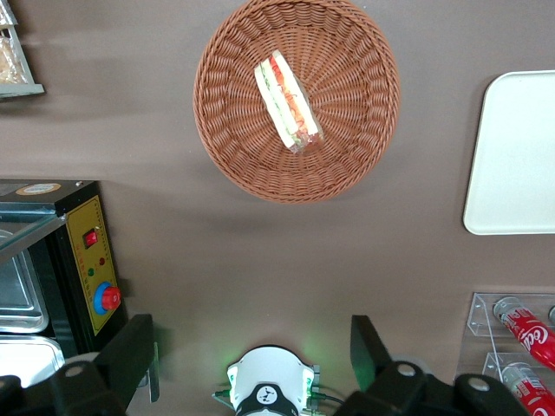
### Is distance camera to the basket at column 355, row 147 smaller than 0.25 m?
No.

### Find the depth of the point at column 403, row 159. Measure in m. Tell me briefly.
Depth: 0.553 m.

### Checking: how far is the sandwich at column 288, row 102 from my camera right now? Measure in m. Tell me briefly.
Depth: 0.434 m.

### Tell me how far into the scene the point at column 261, row 401 sits, measured from the camera. Measure in m. Tell me briefly.
Around 0.594 m.

### Find the depth of the point at column 59, row 94. Measure in m. Tell me briefly.
The camera is 0.540 m from the point at column 59, row 94.

